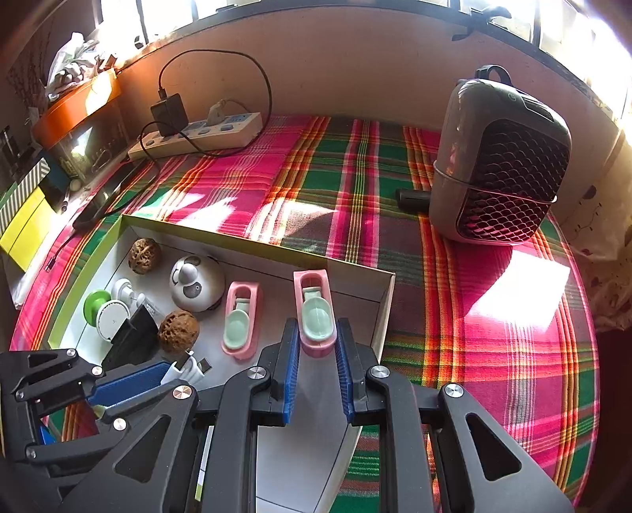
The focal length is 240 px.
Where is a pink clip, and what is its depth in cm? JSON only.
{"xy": [315, 307], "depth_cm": 11.4}
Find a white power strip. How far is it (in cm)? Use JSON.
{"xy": [237, 129], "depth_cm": 27.6}
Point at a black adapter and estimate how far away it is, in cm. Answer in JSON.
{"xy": [170, 113], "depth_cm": 27.4}
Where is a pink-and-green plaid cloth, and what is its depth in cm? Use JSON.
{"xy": [499, 321], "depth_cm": 13.8}
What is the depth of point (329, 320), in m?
0.110
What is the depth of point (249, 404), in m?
0.064
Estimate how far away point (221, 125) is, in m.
0.296
